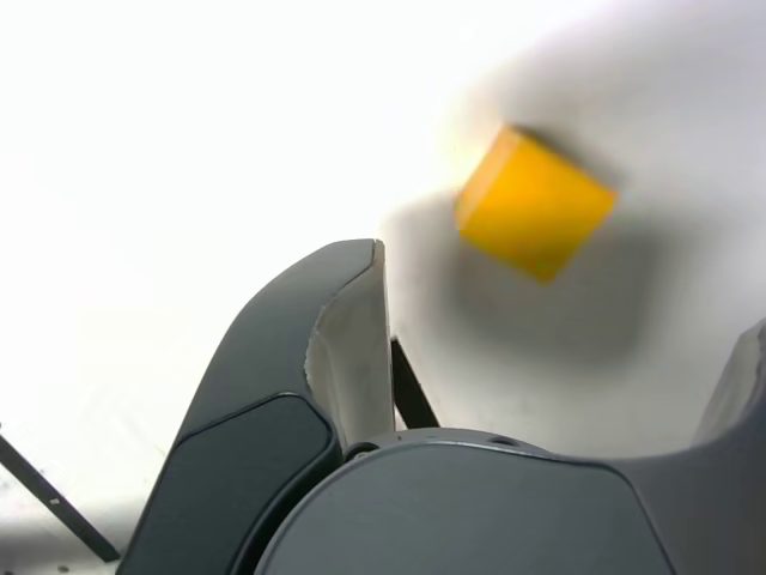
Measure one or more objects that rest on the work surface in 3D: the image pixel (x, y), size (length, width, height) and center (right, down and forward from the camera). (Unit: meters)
- yellow cube: [523, 205], [0.042, 0.040, 0.040], [0.054, -0.035, 0.182] m

